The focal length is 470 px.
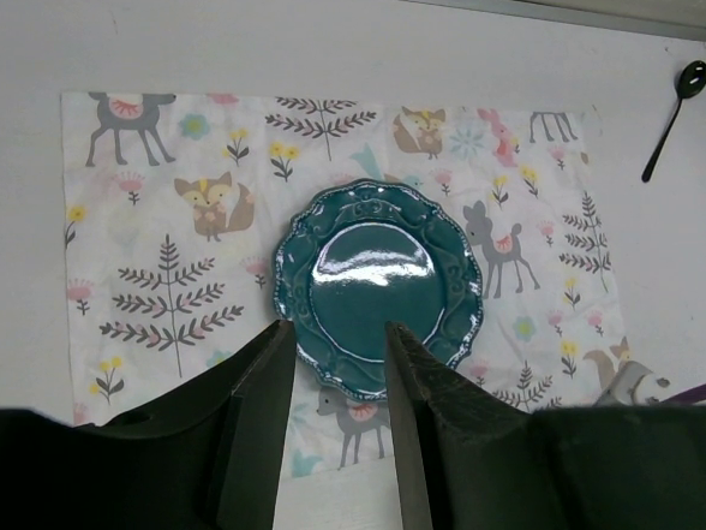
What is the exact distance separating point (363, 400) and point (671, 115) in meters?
0.566

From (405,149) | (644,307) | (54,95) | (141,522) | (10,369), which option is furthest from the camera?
(644,307)

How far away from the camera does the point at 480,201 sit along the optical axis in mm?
498

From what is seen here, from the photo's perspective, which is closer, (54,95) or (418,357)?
(418,357)

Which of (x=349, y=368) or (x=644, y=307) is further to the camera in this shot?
(x=644, y=307)

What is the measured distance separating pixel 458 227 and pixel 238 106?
241 mm

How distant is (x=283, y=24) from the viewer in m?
0.480

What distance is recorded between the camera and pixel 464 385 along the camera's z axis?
0.297 feet

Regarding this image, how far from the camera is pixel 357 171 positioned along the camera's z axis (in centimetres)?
46.4

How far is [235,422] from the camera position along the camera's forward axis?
0.081 meters

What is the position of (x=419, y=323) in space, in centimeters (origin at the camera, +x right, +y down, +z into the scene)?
(6.3, 5.6, 44.6)

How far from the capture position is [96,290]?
37.6cm

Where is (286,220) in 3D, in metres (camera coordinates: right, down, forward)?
(-0.061, -0.040, 0.433)

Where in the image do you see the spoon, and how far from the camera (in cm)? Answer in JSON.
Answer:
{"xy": [692, 79], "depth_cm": 63.4}

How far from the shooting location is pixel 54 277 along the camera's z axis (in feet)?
1.213

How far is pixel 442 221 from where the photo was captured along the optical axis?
462mm

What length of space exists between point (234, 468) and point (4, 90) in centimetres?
44.7

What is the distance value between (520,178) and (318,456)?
0.359 meters
